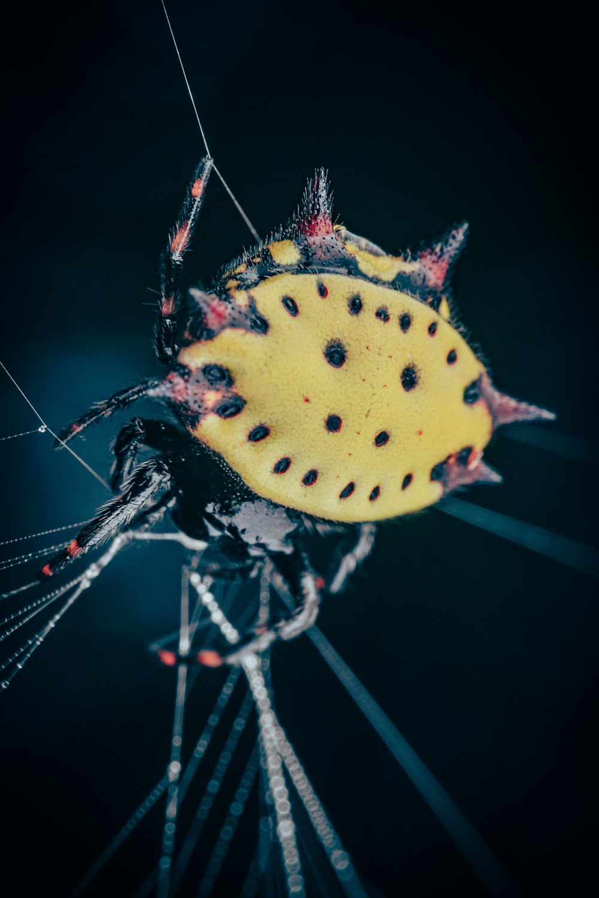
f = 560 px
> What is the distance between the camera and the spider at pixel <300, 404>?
1.4 centimeters
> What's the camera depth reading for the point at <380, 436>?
1.5 centimeters
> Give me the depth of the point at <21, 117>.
2.0 centimeters
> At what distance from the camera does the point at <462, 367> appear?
1.7 centimeters
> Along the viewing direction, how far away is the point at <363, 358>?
1.4 centimeters
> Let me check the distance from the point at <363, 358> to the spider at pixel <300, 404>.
0.2 centimeters
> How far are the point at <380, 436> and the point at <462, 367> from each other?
0.4 centimeters
